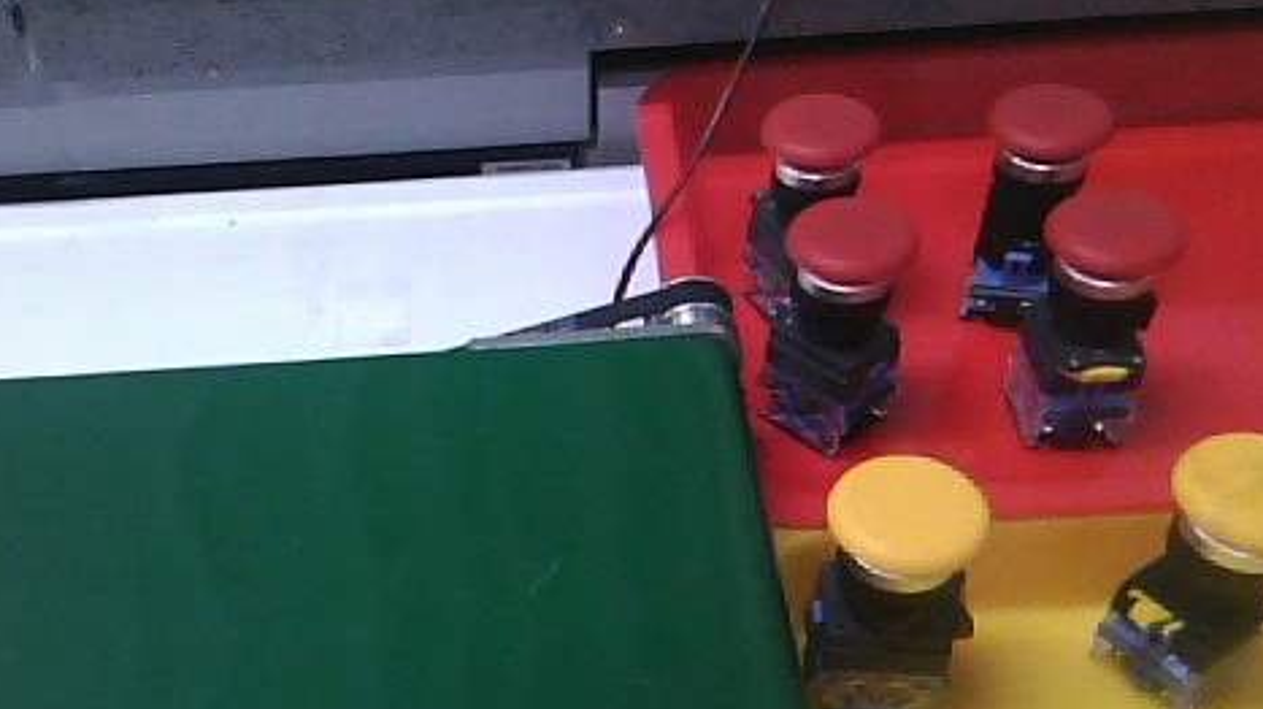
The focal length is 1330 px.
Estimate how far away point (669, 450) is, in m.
0.36
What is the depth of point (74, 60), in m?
0.52
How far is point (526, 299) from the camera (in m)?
0.51
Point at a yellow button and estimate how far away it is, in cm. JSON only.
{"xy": [1245, 485], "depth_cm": 32.0}
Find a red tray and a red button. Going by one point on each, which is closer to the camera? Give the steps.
Red tray: pixel (1215, 104), depth ~ 53.4 cm
Red button: pixel (823, 131), depth ~ 43.2 cm
Depths: 43.2 < 53.4
Closer: red button
